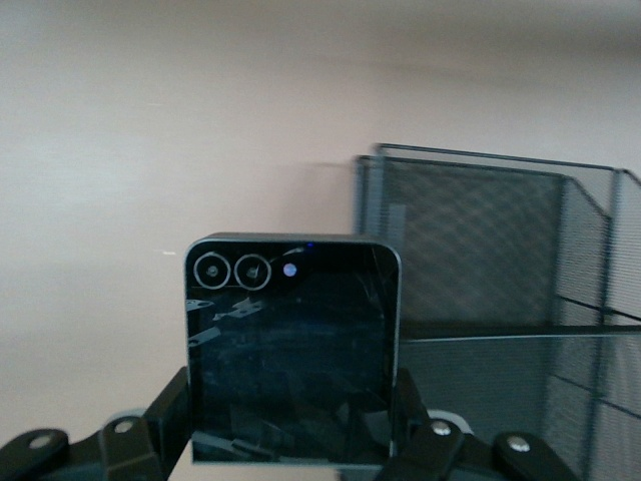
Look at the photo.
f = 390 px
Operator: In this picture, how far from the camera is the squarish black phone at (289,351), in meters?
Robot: 0.132 m.
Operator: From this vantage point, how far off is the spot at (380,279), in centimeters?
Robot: 13.0 cm.
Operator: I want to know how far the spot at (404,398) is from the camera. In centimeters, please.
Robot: 12.9 cm.
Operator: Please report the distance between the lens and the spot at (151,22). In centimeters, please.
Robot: 34.1 cm.
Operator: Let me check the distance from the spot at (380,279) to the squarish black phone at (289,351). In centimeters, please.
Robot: 3.9 cm.
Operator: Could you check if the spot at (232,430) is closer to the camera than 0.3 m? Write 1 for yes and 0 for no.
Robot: 1
